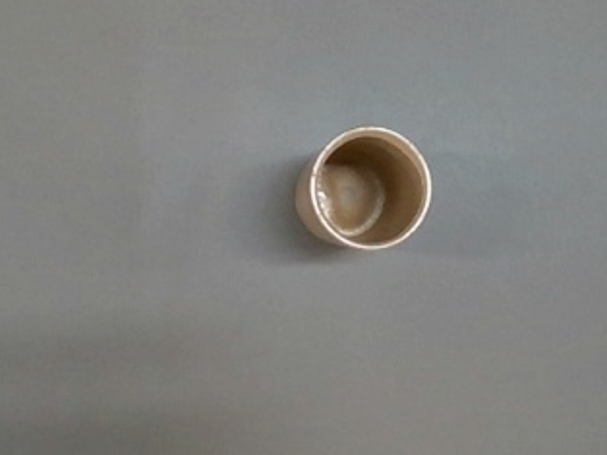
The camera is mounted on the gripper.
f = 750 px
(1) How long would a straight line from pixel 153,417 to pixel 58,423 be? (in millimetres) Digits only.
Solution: 79
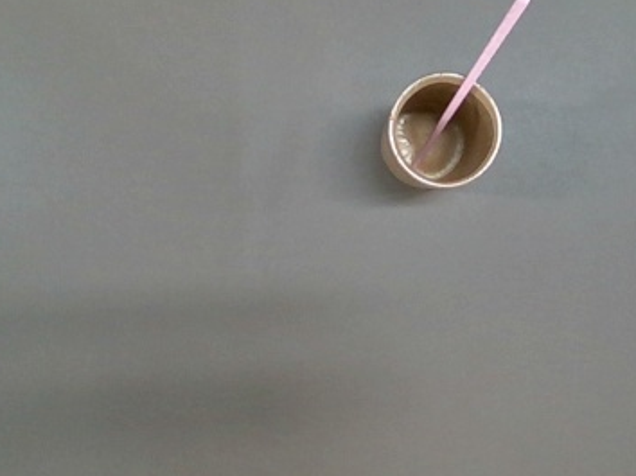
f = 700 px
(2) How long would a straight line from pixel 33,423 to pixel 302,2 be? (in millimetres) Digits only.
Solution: 459
